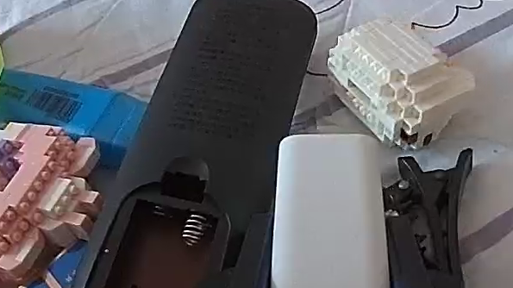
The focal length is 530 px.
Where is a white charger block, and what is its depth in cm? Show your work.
Location: (330, 259)
Opposite edges: (272, 264), (388, 264)
Size in pixels = 388 - 272 = 116 px
Real size ≈ 2.2 cm
Distance = focal length · real size / size in pixels = 530 · 2.2 / 116 = 10.1 cm
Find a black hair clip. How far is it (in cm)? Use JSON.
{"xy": [426, 198], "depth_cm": 13.8}
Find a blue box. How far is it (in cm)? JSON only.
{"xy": [76, 107], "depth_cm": 16.9}
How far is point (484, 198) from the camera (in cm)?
14.5
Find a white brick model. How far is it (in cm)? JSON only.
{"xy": [396, 81], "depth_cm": 15.2}
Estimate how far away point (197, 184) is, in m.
0.126
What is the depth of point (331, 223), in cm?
10.3
